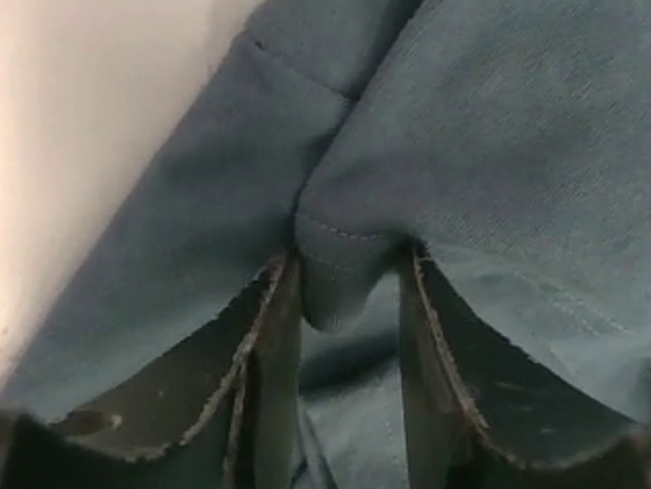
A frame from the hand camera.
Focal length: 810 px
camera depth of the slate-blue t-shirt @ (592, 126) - 15 centimeters
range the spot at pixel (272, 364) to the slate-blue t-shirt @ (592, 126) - 8 centimeters
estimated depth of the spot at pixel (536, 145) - 15 centimeters
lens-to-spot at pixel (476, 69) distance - 14 centimeters
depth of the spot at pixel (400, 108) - 14 centimeters
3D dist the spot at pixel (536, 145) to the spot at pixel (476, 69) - 2 centimeters
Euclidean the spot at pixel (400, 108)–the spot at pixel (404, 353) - 4 centimeters
